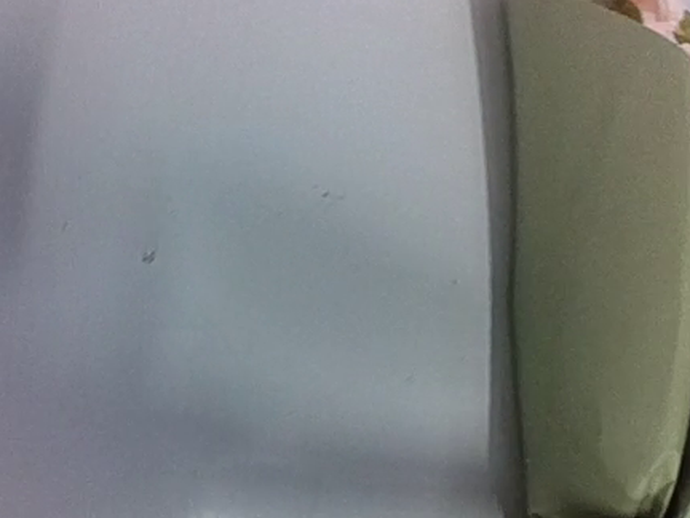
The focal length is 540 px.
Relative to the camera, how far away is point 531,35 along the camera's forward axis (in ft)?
0.688

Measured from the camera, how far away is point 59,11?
14.6 centimetres

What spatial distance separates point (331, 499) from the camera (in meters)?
0.158

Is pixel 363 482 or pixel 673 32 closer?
pixel 363 482

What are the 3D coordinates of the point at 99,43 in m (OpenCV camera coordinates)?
(-0.076, -0.069, 0.151)

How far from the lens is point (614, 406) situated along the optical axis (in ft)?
0.539

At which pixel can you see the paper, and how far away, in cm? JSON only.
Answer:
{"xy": [601, 239], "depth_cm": 17.6}

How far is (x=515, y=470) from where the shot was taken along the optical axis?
0.196m

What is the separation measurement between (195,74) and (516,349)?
0.496ft

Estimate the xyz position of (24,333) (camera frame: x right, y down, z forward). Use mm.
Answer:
(-85, 19, 126)

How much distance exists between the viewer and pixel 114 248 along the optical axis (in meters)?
0.142

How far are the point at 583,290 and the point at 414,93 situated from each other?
98mm

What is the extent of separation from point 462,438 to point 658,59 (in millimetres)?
158

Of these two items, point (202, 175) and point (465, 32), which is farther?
point (465, 32)

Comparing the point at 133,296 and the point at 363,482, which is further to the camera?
the point at 363,482

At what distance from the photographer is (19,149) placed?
134 millimetres

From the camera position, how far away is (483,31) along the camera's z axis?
0.780 ft

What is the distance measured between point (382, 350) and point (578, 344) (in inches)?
2.70
